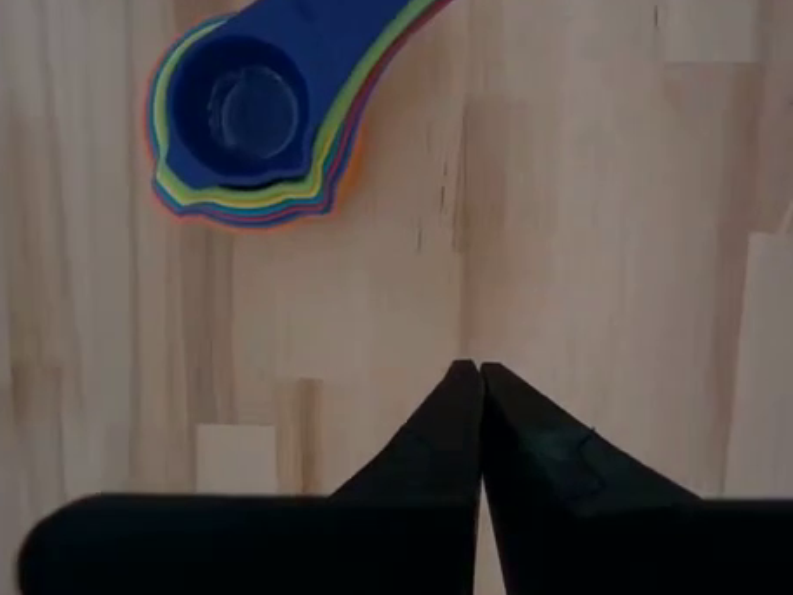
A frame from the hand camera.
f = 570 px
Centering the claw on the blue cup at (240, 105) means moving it 8.5 cm to the left and 5.1 cm up.
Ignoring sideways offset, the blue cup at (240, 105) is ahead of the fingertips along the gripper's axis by 12.5 cm.
